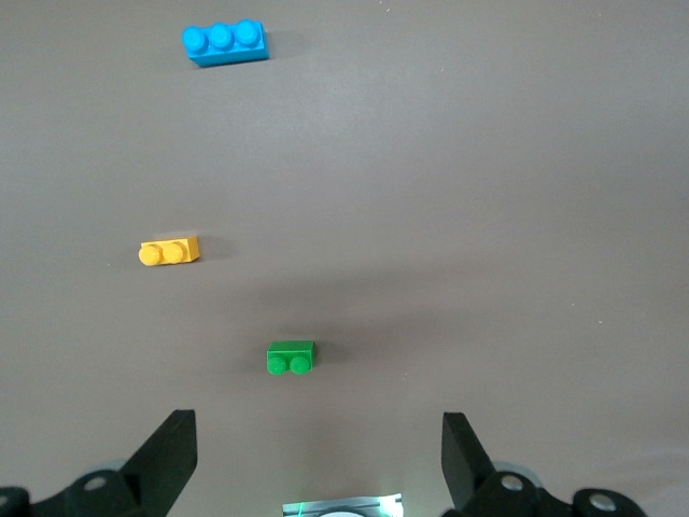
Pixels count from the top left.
Query: A graduated filter darkens the photo progressively toward its top edge. Which of the green brick at pixel [293, 355] or the blue brick at pixel [223, 43] gets darkened more? Answer in JSON.
Result: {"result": "the blue brick"}
Query: Would sliding the yellow block at pixel [176, 250] a little rightward in the image bring it nearer to the green brick at pixel [293, 355]? Answer in JSON.
Result: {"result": "yes"}
Query: Wiping the photo from its left edge toward its right edge, which gets reached sooner, the green brick at pixel [293, 355] or the yellow block at pixel [176, 250]? Answer in JSON.
Result: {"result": "the yellow block"}
